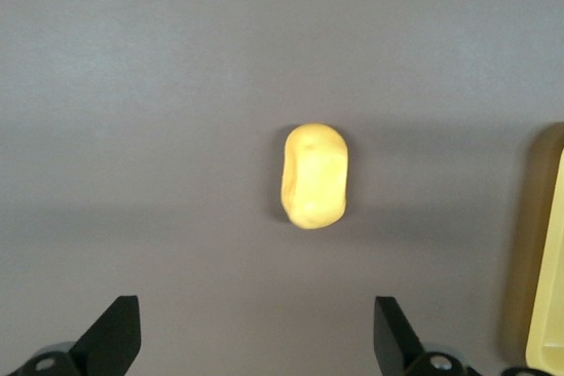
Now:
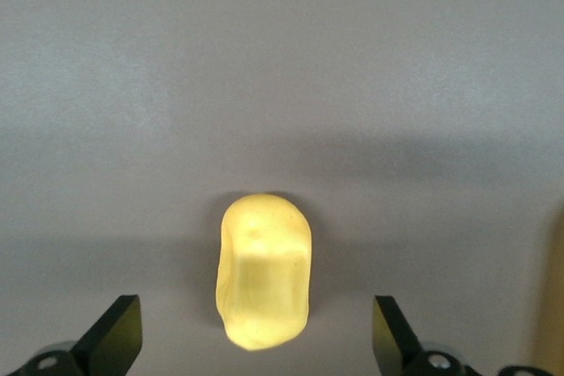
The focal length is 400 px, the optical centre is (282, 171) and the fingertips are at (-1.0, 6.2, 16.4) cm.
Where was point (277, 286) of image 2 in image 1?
[327, 181]
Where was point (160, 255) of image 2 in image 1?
[241, 170]
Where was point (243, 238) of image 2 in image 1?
[302, 150]
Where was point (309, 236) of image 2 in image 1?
[346, 151]
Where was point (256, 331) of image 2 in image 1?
[310, 211]
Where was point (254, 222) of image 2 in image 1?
[309, 139]
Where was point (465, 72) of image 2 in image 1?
[460, 35]
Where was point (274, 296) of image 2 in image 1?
[325, 188]
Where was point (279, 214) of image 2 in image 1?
[326, 134]
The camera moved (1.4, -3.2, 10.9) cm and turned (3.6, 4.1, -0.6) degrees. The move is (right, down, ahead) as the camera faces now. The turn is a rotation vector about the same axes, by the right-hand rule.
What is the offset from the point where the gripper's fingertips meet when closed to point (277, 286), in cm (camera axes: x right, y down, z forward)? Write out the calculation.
Match in image 1: (327, 181)
Lens distortion: small
Without the rotation = (327, 181) rotated by (-3.6, -4.1, 0.6) degrees = (298, 206)
Shift in y = 206 − 286 = -80 px
Pixels from centre = 206 − 171 = 35 px
Depth = (focal length × move down − pixels from centre × move ahead) ÷ shift = (400 × (-3.2) − 35 × 10.9) ÷ (-80) = (-1280 − 381.5) ÷ (-80) = -1661.5 ÷ (-80) = 20.8 cm
Right of the camera = (x − centre x) × depth ÷ focal length = (277 − 282) × 20.8 ÷ 400 = -0.3 cm
Down from the camera = (y − centre y) × depth ÷ focal length = (286 − 171) × 20.8 ÷ 400 = 6.0 cm
Offset = (right, down, depth) − fingertips = (-0.3, 6.0, 20.8) − (-1.0, 6.2, 16.4) = (0.7, -0.2, 4.4) cm
Is that point where the fingertips would close? no
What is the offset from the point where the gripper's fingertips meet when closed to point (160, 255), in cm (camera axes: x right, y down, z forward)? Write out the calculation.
Match in image 1: (241, 170)
Lens distortion: small
Without the rotation = (241, 170) rotated by (-3.6, -4.1, 0.6) degrees = (212, 195)
Shift in y = 195 − 255 = -60 px
Pixels from centre = 195 − 171 = 24 px
Depth = (focal length × move down − pixels from centre × move ahead) ÷ shift = (400 × (-3.2) − 24 × 10.9) ÷ (-60) = (-1280 − 261.6) ÷ (-60) = -1541.6 ÷ (-60) = 25.7 cm
Right of the camera = (x − centre x) × depth ÷ focal length = (160 − 282) × 25.7 ÷ 400 = -7.8 cm
Down from the camera = (y − centre y) × depth ÷ focal length = (255 − 171) × 25.7 ÷ 400 = 5.4 cm
Offset = (right, down, depth) − fingertips = (-7.8, 5.4, 25.7) − (-1.0, 6.2, 16.4) = (-6.8, -0.8, 9.3) cm
Is that point where the fingertips would close? no
